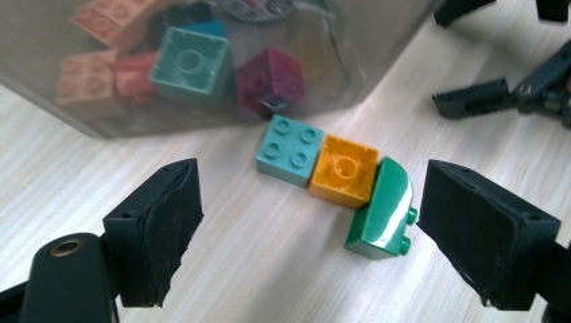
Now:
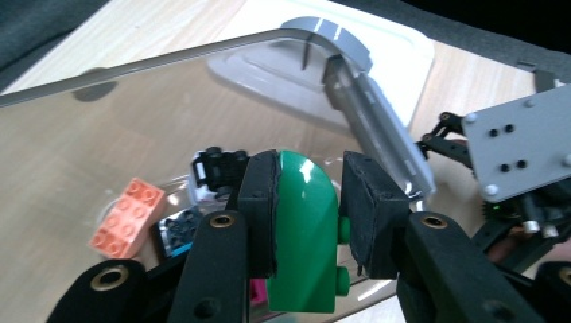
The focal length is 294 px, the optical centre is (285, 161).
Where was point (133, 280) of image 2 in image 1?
on the gripper
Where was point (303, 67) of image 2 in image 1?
out of view
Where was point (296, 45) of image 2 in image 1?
out of view
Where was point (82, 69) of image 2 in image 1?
out of view
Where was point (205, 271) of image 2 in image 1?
on the gripper
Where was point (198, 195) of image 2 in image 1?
out of view
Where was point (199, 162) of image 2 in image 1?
out of view
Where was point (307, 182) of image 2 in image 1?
moved
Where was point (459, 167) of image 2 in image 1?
[524, 35]
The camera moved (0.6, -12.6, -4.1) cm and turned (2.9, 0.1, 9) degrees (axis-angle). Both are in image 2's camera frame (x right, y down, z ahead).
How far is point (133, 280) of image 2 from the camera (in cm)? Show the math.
In image 1: it moves with the camera, so can't triangulate
Estimated depth ≈ 5.7 cm
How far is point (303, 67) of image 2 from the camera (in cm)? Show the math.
In image 1: out of view, so can't triangulate
Estimated depth ≈ 20.5 cm
